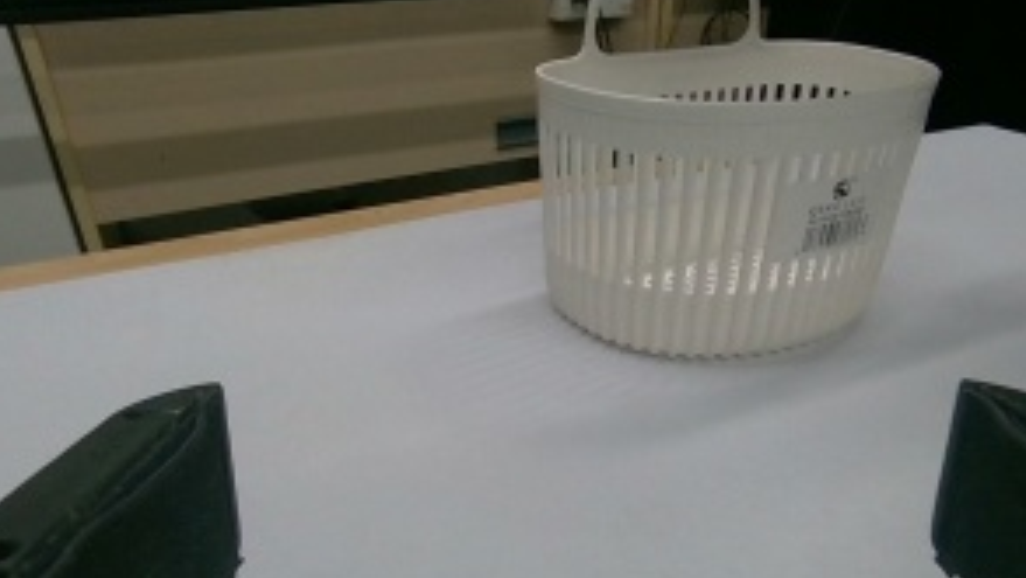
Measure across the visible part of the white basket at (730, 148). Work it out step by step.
Real span: about 14.1 cm
Edge pixels: (542, 104), (893, 212)
Span in the image = sqrt((893 - 542)^2 + (212 - 104)^2) = 367 px
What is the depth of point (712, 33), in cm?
164.7
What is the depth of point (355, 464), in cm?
25.1
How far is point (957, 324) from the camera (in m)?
0.325
